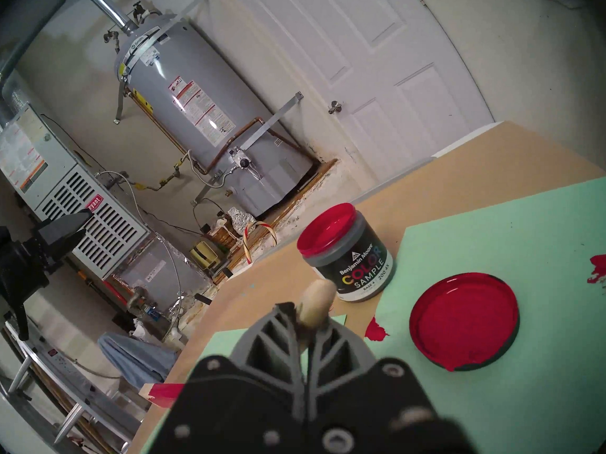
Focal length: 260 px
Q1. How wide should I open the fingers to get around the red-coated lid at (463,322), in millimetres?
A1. 71 mm

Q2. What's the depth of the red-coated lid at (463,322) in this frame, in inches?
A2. 6.3 in

